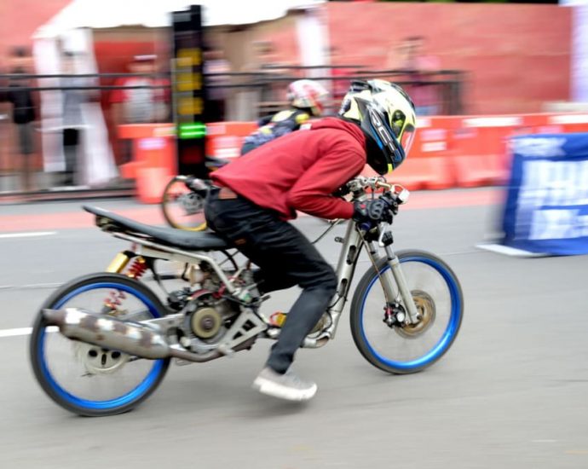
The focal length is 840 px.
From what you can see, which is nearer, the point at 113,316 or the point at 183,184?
the point at 113,316

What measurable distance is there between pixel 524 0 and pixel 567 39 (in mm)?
2910

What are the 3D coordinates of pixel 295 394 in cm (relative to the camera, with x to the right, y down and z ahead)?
(1, 83, 436)

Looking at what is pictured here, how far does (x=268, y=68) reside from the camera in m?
13.5

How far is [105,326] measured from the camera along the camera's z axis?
418 cm

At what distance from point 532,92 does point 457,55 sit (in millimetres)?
2304

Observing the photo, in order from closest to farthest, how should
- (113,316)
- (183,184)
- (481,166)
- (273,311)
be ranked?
(113,316), (273,311), (183,184), (481,166)

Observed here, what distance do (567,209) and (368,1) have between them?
12.7 m

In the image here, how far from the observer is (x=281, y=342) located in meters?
4.42

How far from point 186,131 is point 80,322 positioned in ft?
10.6

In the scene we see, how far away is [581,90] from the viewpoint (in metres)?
16.7

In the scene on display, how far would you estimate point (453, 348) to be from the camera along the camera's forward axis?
18.0 ft

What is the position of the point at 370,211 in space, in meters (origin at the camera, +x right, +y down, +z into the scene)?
(0.41, -0.12, 4.49)

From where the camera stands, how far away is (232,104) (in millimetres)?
12852

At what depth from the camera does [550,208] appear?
824 cm

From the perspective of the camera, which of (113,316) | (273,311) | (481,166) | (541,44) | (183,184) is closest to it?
(113,316)

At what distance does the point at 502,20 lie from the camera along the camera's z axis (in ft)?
68.7

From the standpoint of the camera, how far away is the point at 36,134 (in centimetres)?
1198

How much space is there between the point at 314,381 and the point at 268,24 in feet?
33.3

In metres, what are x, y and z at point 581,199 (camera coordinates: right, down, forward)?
(2.86, -0.34, 8.35)

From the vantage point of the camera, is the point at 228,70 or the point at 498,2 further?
the point at 498,2

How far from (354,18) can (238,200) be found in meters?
15.9

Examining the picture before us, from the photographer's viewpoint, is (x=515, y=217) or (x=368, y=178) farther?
(x=515, y=217)
